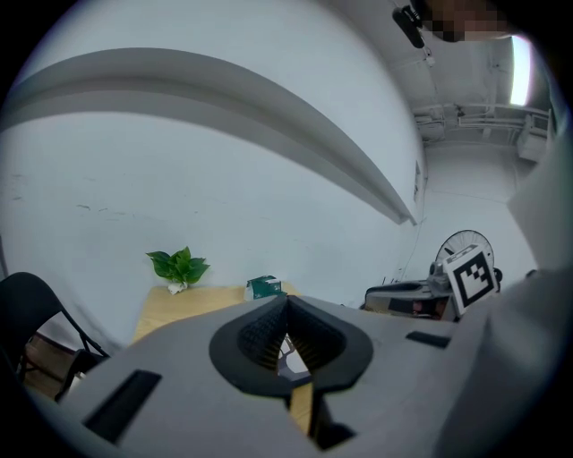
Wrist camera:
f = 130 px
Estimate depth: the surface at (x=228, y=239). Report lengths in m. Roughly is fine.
0.51
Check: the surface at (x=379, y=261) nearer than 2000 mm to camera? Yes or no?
Yes
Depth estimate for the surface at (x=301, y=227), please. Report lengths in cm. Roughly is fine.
69
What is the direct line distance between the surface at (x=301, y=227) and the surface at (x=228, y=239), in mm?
354
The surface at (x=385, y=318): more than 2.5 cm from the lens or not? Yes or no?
Yes
